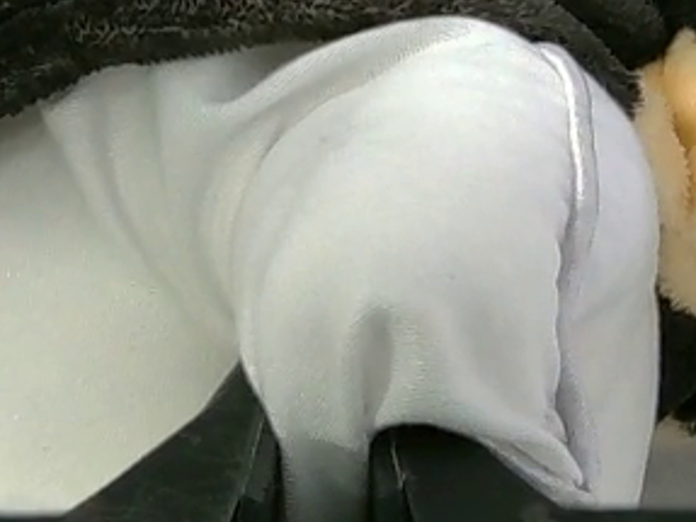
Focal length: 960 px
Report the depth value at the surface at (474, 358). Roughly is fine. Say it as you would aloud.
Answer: ten centimetres
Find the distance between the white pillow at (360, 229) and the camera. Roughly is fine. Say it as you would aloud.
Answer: eleven centimetres
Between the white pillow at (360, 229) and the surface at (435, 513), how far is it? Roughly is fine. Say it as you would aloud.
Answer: four centimetres
